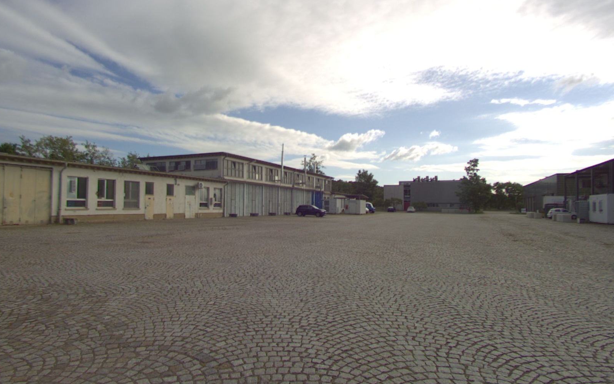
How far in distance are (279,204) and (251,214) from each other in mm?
8636

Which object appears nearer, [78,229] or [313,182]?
[78,229]

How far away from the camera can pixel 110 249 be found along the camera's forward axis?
36.9 feet

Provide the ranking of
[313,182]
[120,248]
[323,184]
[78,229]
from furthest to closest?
[323,184]
[313,182]
[78,229]
[120,248]

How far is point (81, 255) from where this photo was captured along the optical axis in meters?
10.1

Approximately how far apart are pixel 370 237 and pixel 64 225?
19.6 meters

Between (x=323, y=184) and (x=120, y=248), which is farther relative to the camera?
(x=323, y=184)

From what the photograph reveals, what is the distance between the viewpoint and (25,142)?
71.7m

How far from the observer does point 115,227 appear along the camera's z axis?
24.1m

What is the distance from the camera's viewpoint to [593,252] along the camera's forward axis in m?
14.9

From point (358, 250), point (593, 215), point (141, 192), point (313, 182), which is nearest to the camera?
point (358, 250)

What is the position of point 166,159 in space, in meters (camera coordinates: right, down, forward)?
(-17.34, -3.94, 45.99)

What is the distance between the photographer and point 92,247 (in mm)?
11865

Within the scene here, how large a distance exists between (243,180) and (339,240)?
32.7 m

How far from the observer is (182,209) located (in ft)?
120

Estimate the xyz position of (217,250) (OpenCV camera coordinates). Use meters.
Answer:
(-2.68, 1.70, 11.27)

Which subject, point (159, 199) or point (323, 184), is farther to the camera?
point (323, 184)

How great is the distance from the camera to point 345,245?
1451cm

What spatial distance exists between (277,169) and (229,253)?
4679 centimetres

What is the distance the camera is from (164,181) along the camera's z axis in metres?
34.3

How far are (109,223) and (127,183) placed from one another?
145 inches

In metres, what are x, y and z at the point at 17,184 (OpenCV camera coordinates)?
(-18.00, -0.48, 22.46)

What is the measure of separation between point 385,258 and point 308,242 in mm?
5185
